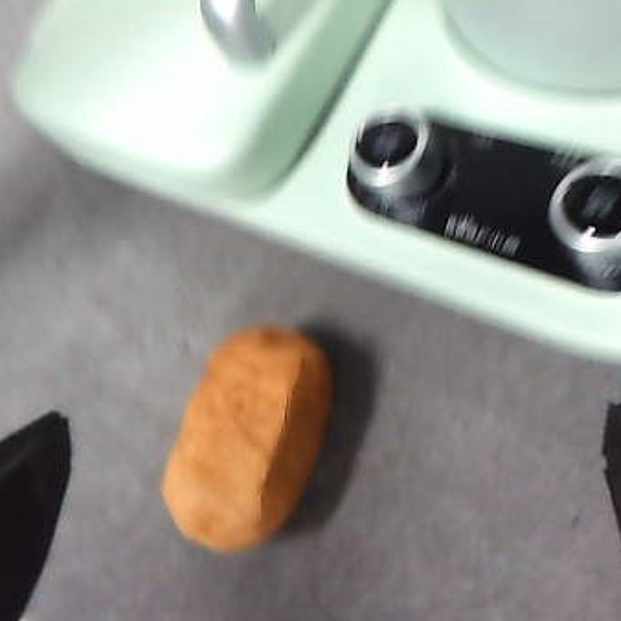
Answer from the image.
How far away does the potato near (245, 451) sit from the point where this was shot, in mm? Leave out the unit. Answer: 318
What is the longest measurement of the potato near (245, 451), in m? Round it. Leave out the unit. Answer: 0.09
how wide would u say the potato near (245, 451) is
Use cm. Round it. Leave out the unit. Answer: 6
